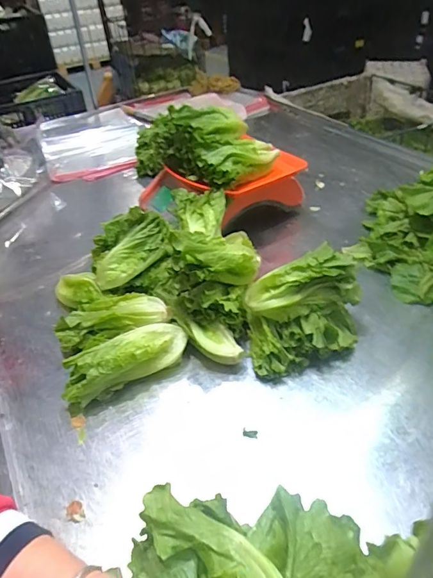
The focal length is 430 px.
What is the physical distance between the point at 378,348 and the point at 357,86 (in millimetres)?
2149

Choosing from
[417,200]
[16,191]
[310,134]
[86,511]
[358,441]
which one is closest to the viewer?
[86,511]

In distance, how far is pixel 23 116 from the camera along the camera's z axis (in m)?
1.373

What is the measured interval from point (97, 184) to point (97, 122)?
1.606 feet

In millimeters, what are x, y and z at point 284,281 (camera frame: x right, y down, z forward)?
(97, -10, 609)

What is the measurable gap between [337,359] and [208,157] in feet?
1.376

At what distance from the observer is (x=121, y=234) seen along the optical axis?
2.486 feet

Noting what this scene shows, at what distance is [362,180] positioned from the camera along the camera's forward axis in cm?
108.9

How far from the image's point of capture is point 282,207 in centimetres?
92.7

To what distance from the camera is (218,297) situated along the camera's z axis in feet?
2.040

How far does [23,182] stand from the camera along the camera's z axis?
104.4 cm

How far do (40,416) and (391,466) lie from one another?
1.484ft

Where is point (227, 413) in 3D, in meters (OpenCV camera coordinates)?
(0.014, 0.167, 0.574)

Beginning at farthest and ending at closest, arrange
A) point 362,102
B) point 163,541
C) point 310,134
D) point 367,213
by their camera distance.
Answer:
point 362,102 → point 310,134 → point 367,213 → point 163,541

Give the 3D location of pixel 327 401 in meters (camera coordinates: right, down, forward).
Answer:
(0.150, 0.152, 0.576)

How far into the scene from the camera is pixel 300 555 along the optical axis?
1.284 feet

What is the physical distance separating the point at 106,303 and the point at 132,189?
23.25 inches

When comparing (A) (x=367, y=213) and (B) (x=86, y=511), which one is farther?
(A) (x=367, y=213)

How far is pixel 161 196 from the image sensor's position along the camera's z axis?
94.7 centimetres

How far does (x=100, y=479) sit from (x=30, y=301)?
1.353 feet

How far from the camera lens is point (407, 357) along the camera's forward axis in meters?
0.623

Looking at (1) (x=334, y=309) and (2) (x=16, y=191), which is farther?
(2) (x=16, y=191)

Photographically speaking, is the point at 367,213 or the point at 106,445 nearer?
the point at 106,445
